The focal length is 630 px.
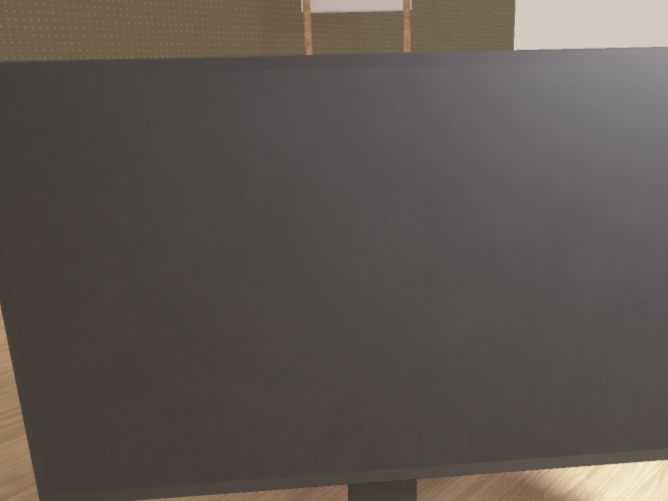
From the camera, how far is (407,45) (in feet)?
7.929

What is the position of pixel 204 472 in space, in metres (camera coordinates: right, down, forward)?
(-0.098, 0.168, 0.482)

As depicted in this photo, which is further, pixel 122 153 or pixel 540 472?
pixel 540 472

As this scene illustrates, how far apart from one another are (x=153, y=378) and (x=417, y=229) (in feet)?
0.711

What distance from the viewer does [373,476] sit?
0.489 m

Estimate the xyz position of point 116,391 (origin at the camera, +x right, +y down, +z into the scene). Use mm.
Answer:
(-155, 101, 461)

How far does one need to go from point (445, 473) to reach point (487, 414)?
0.197 feet

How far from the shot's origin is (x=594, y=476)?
25.35 inches

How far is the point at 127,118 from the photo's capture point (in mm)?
409

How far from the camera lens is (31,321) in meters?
0.444

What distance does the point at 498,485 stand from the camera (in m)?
0.640

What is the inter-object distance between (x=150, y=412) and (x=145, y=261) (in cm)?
11.4

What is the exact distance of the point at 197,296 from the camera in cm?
44.3

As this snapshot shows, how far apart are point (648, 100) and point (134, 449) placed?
0.442 meters

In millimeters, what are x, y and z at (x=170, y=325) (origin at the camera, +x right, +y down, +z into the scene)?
(-114, 53, 448)

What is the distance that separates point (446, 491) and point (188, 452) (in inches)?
11.41

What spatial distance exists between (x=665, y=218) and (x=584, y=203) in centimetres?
6.2

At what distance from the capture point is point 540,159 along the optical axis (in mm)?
424

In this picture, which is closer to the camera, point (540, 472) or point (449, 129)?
point (449, 129)

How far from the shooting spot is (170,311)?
0.446 metres
